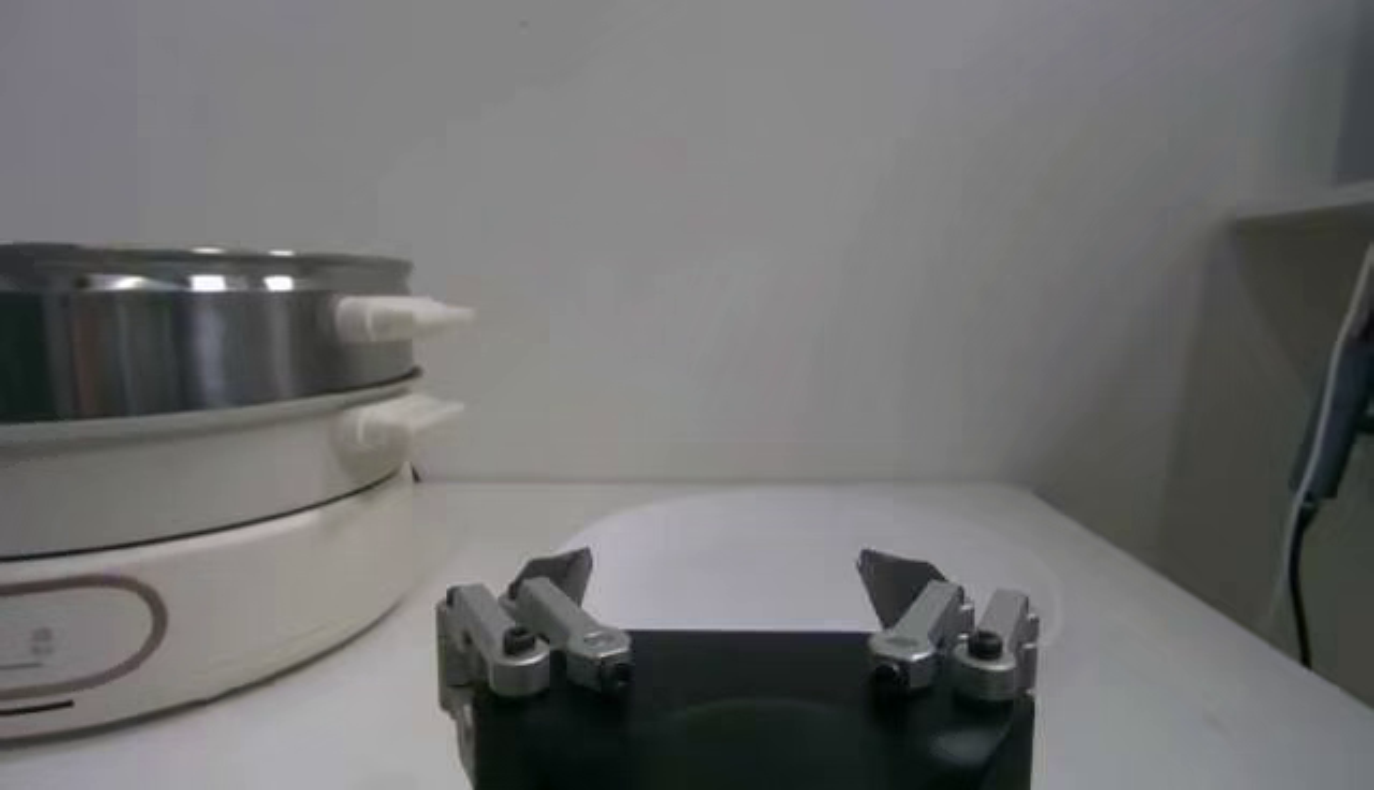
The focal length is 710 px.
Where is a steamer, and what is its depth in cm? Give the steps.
Location: (194, 494)
Endpoints: (236, 250), (236, 690)
Size in the image = 690 − 250 = 440 px
True size ≈ 21.6 cm
Distance = focal length × true size / size in the image = 710 × 21.6 / 440 = 34.9 cm
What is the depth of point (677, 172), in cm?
70.8
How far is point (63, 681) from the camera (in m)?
0.309
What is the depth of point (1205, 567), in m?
0.788
